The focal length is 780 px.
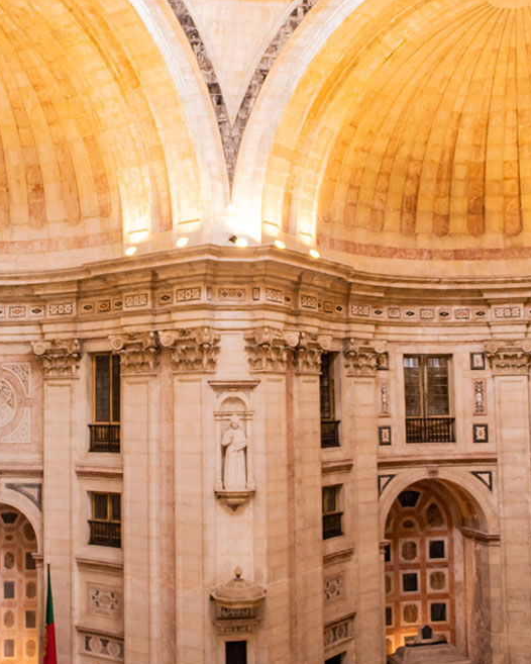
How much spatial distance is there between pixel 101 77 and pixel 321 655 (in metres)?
15.1

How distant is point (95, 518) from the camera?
19870mm

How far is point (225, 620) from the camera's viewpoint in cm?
1706

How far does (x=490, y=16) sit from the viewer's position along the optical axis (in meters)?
21.0

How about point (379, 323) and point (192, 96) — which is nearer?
point (192, 96)

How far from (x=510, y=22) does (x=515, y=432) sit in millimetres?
11062

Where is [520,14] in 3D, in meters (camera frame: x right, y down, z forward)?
(6.46, -8.03, 20.93)

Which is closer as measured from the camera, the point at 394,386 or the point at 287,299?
the point at 287,299

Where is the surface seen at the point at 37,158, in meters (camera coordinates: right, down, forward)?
(-6.13, -4.65, 21.21)

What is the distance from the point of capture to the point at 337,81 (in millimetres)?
19848

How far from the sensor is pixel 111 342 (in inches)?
773

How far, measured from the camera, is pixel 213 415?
58.7 ft

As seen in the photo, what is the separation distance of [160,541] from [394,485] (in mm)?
7602

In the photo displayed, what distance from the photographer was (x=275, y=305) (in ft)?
60.6

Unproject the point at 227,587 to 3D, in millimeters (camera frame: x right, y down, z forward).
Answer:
(-837, 5669, 17011)

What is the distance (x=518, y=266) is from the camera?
78.9 ft

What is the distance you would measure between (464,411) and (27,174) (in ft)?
46.5

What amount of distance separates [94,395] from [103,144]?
21.2 feet

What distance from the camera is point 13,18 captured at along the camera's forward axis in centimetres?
1918

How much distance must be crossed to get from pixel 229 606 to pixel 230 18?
44.3ft

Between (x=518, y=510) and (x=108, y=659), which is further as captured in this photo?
(x=518, y=510)
